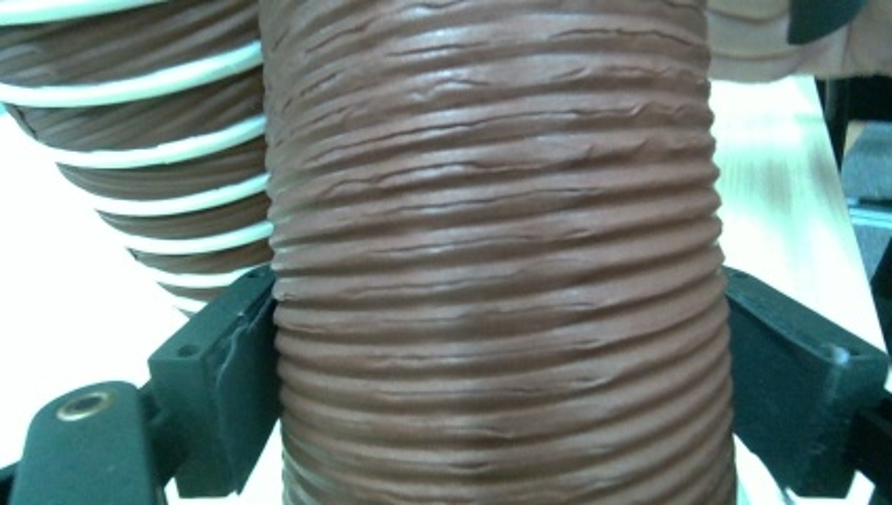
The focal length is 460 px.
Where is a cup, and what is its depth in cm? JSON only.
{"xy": [495, 264], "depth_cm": 5.5}
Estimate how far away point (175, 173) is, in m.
0.106
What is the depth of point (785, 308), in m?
0.071
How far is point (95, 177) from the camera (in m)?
0.108
